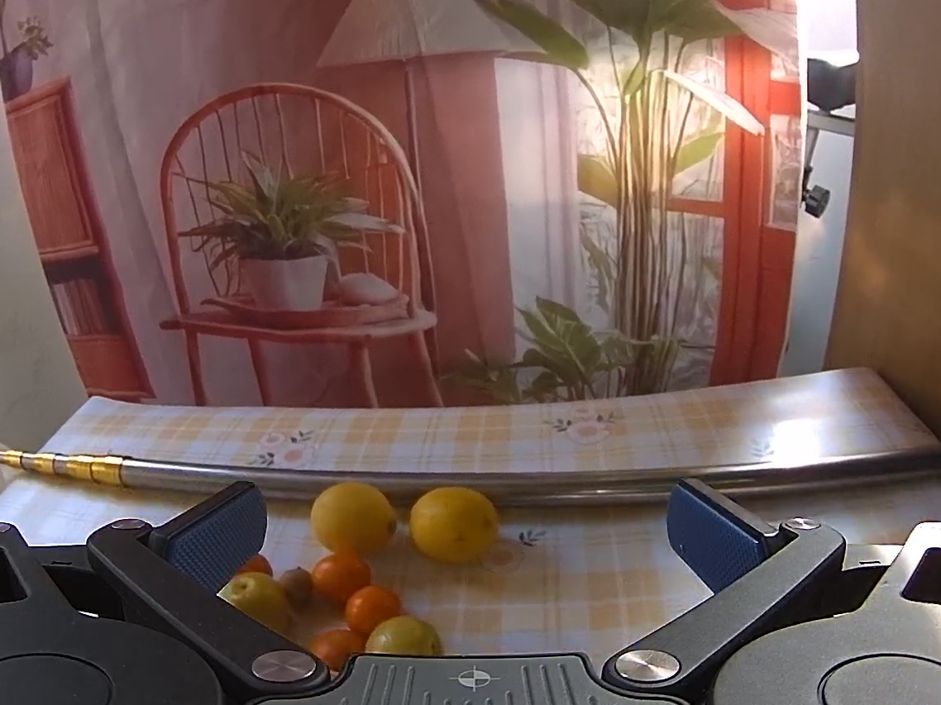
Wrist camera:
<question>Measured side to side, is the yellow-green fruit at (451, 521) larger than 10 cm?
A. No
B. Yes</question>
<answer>A</answer>
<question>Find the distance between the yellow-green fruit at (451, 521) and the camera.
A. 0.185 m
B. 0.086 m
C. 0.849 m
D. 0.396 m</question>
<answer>D</answer>
